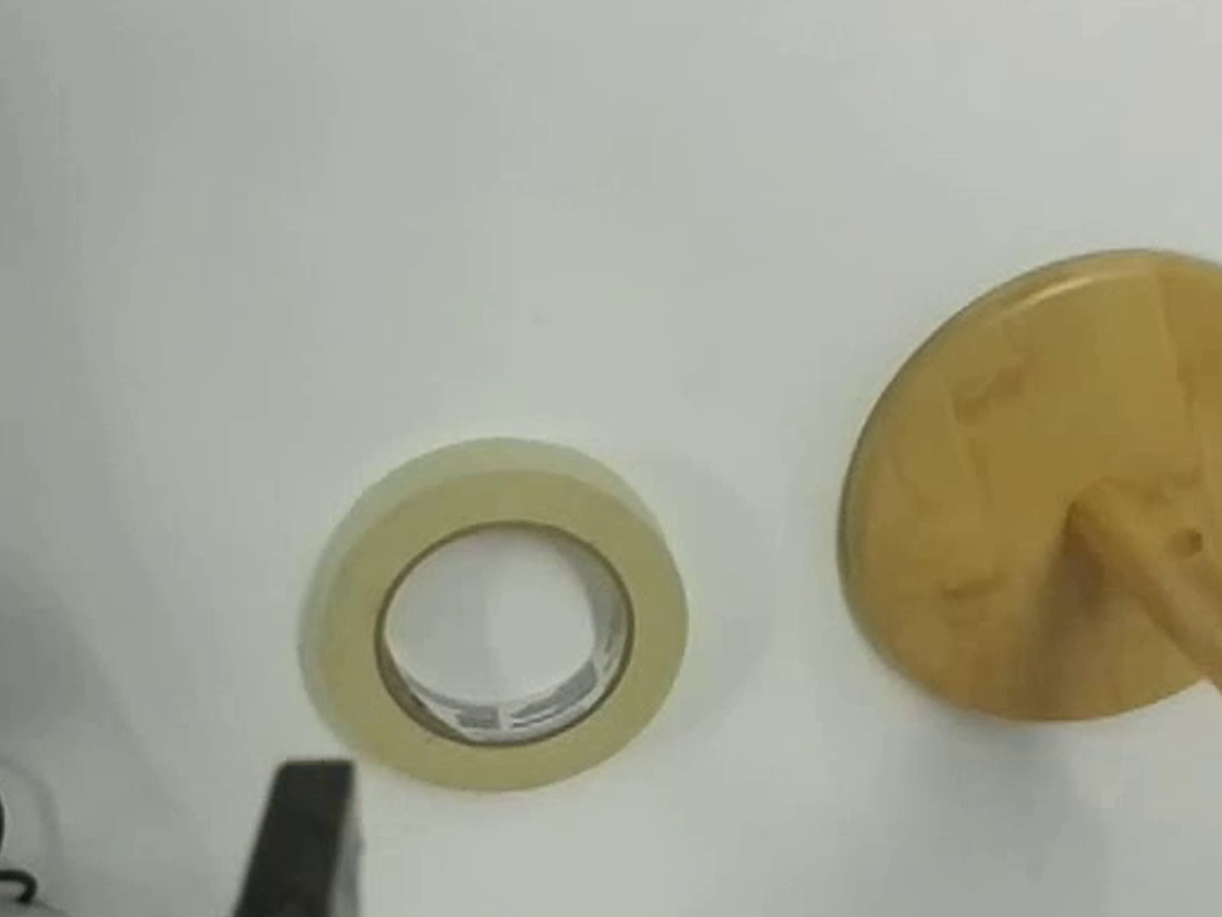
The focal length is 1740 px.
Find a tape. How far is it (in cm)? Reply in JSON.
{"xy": [481, 747], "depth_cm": 57.1}
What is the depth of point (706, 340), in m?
0.527
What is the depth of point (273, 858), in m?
0.137
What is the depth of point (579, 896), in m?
0.624
